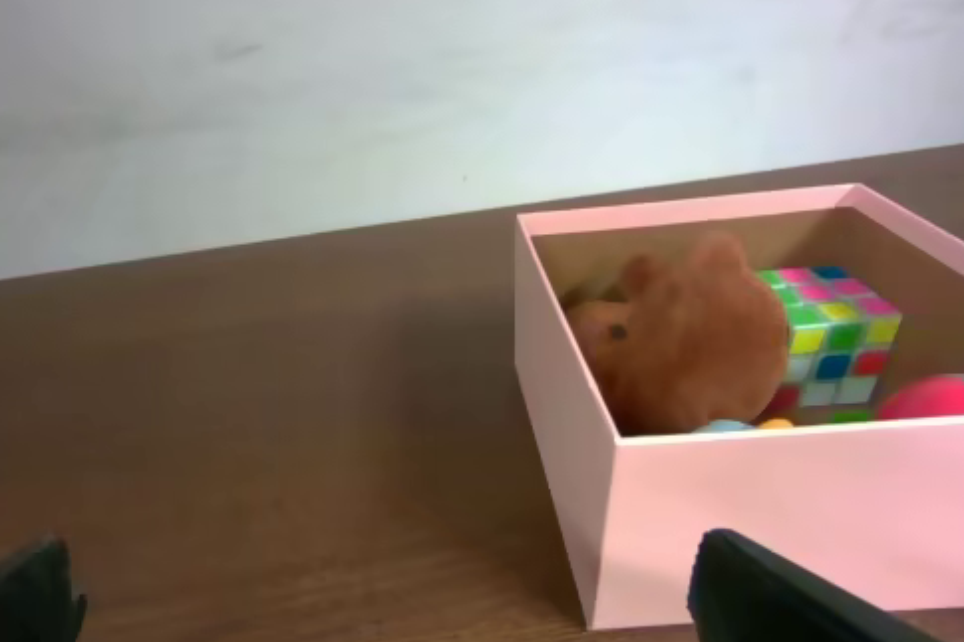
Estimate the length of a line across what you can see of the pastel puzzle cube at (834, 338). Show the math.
True span ≈ 7.6 cm
Endpoints: (828, 266), (840, 403)
Span in pixels = √((840 - 828)² + (403 - 266)²) = 138 px
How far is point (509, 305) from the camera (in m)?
0.471
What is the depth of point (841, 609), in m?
0.068
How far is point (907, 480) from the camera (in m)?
0.209
